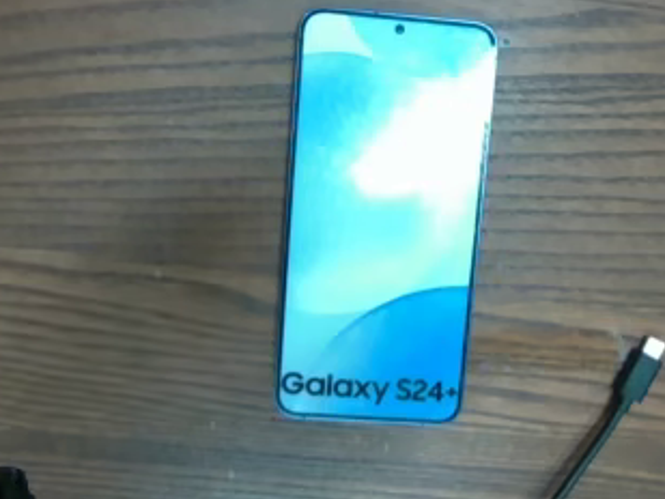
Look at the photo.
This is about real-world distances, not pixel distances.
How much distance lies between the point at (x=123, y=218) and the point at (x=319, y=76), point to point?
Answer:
About 3.7 in.
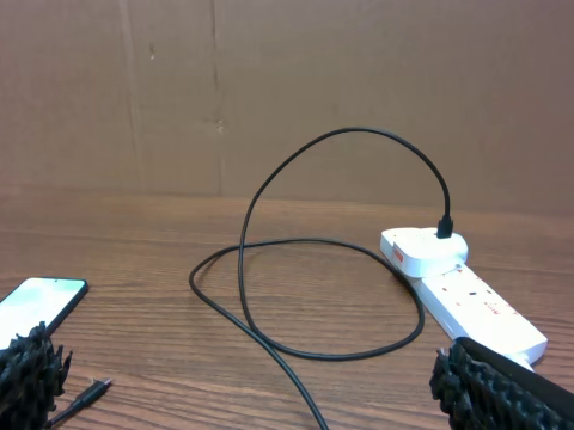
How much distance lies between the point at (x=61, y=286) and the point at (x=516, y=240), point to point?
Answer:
About 21.5 in.
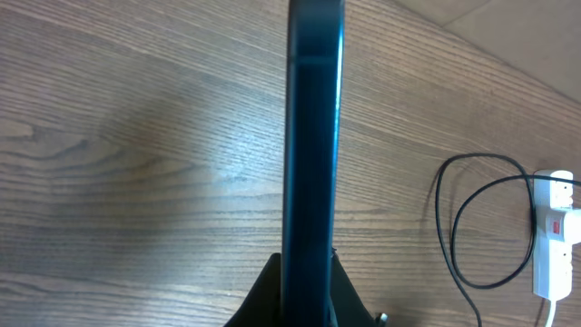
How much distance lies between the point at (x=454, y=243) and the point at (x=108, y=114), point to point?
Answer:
About 17.7 in.
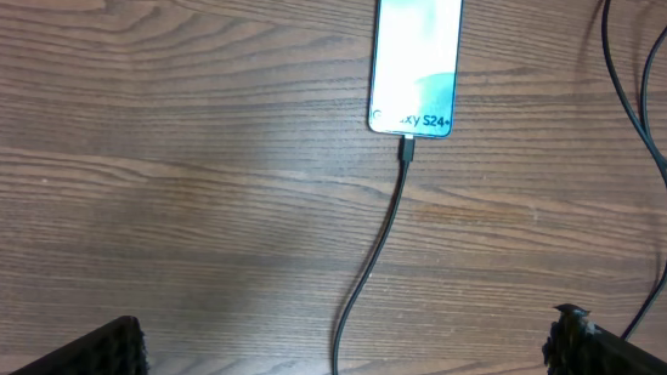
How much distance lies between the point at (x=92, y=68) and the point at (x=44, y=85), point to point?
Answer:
About 1.5 in.
